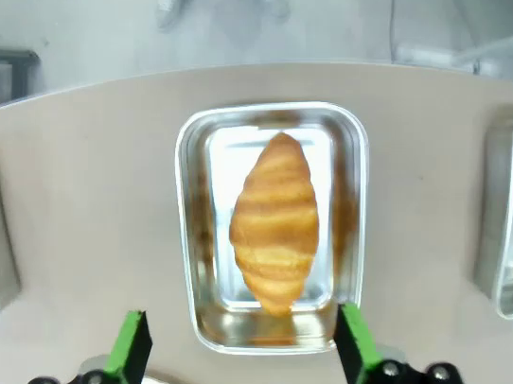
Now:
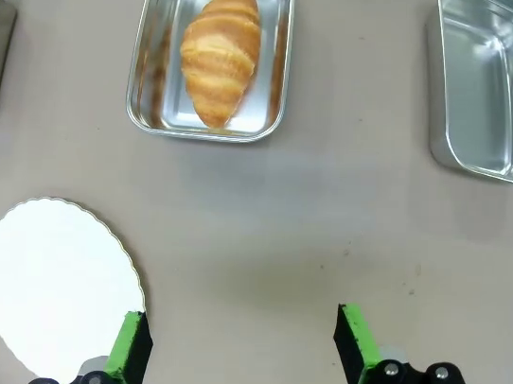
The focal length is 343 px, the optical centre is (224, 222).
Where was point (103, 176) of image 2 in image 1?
[169, 349]
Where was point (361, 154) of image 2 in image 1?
[414, 299]
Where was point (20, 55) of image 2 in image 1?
[22, 220]
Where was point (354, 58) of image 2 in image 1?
[412, 202]
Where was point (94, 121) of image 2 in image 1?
[142, 301]
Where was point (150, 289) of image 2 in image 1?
out of view
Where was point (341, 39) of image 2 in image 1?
[399, 181]
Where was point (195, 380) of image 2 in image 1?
out of view
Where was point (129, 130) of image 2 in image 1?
[185, 309]
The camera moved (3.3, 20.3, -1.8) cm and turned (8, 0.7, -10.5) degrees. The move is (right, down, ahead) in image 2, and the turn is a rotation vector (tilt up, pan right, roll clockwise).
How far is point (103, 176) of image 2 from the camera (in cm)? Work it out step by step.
Same point in image 1: (169, 349)
Lens distortion: too large to triangulate
Estimated depth ≈ 32.0 cm
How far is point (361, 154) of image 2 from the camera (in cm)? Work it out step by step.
Same point in image 1: (414, 299)
Lens distortion: too large to triangulate
Estimated depth ≈ 28.9 cm
